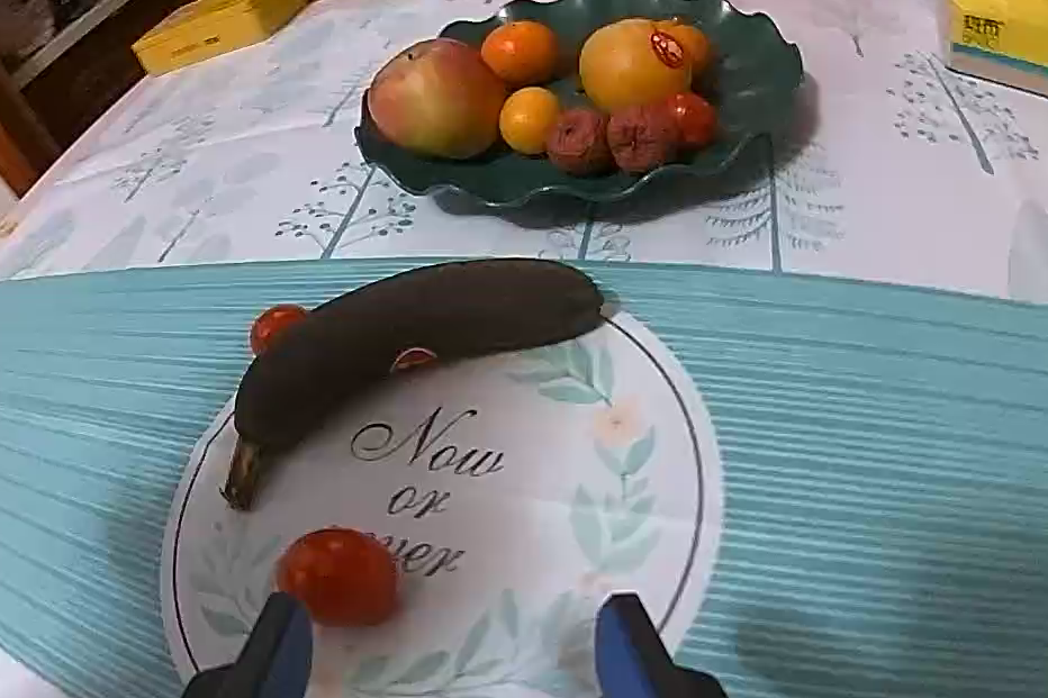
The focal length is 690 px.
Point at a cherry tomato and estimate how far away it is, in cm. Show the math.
Position in the image: (340, 571)
Edges: (276, 577), (398, 577)
Span in the image = 398 − 276 = 122 px
Actual span ≈ 3.8 cm
Depth = focal length × actual span ÷ span in the image = 690 × 3.8 ÷ 122 = 21.5 cm
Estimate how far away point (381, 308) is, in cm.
25.0
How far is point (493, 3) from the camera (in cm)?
48.7
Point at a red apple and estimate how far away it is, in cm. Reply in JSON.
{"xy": [434, 99], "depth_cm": 29.7}
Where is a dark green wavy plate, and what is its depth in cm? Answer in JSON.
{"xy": [752, 79], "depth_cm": 30.6}
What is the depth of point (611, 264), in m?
0.270
